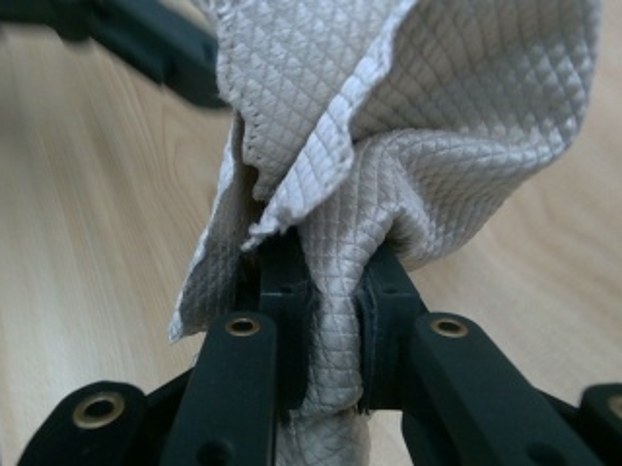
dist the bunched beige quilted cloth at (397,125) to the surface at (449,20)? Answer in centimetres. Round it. Just about 2 cm.
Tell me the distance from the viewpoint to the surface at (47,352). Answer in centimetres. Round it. Looks like 18 cm.
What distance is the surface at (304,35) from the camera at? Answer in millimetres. It's about 74 mm away.
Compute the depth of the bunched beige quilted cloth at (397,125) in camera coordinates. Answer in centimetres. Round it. Its depth is about 9 cm.
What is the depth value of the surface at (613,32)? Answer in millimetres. Roughly 237 mm from the viewpoint.
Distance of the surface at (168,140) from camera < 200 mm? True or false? false
